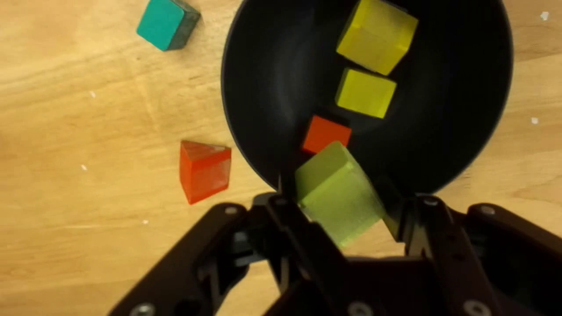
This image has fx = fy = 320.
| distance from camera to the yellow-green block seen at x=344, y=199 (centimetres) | 14.8 |
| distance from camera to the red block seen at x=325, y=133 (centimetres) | 25.1 |
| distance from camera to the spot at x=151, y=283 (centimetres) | 8.3 |
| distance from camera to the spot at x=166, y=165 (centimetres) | 29.7 |
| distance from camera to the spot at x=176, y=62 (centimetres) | 26.2 |
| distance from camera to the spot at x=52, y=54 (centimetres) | 26.8 |
